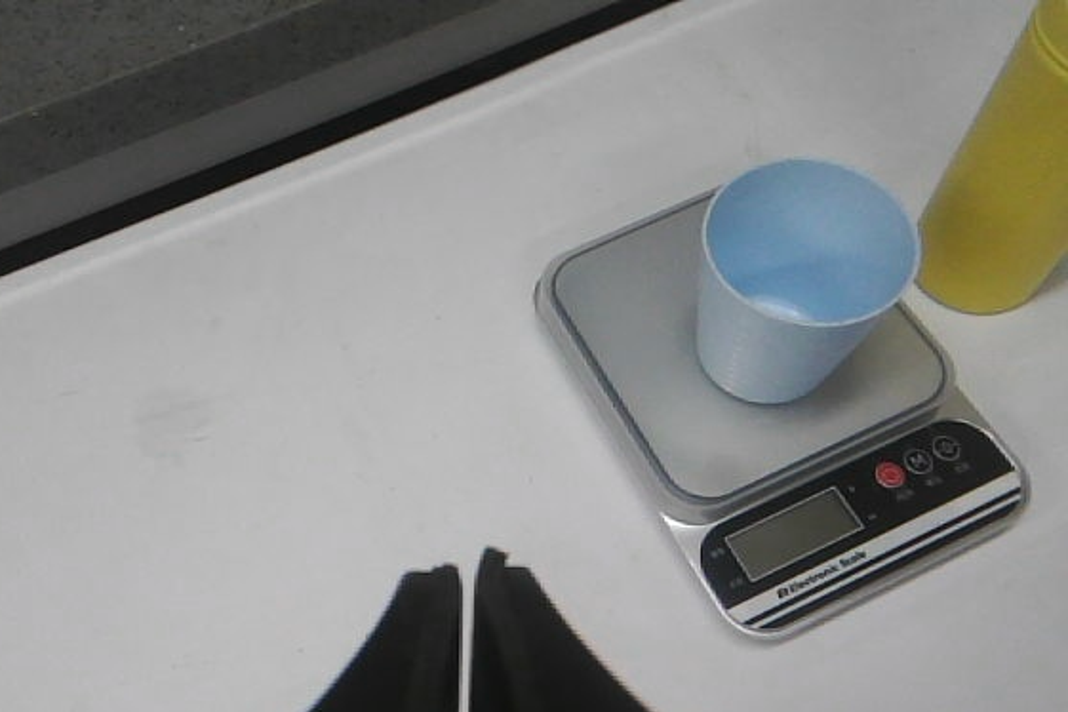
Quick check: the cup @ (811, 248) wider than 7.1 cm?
yes
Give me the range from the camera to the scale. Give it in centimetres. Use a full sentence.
The camera's distance to the scale comes out to 40.2 cm.
